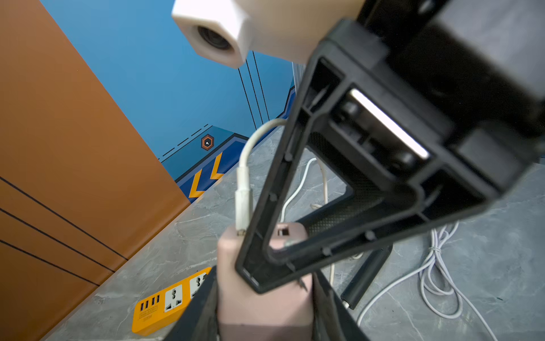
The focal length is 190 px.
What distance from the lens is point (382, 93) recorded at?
0.168 feet

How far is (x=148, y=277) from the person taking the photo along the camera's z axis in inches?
17.04

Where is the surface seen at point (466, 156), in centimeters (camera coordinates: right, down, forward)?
(5.0, -0.2, 4.8)

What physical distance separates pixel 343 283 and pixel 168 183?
468 mm

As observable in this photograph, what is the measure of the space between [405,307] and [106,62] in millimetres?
655

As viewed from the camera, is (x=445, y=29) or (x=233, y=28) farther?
(x=233, y=28)

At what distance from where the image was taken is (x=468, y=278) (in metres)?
0.306

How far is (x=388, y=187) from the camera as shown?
61 mm

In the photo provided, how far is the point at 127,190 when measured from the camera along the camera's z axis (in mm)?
452

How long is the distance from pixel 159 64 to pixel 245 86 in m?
0.255

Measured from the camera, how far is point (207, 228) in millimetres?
489

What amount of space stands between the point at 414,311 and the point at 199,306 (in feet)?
1.228

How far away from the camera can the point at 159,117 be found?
456 mm

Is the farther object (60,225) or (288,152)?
(60,225)

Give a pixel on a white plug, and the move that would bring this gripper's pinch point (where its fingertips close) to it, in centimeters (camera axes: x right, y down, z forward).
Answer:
(243, 203), offset (-1.1, -3.5, -1.0)

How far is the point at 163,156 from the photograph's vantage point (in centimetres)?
49.0

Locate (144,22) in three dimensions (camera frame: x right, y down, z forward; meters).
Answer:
(-0.246, -0.274, 0.386)

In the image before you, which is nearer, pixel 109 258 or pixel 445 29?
pixel 445 29
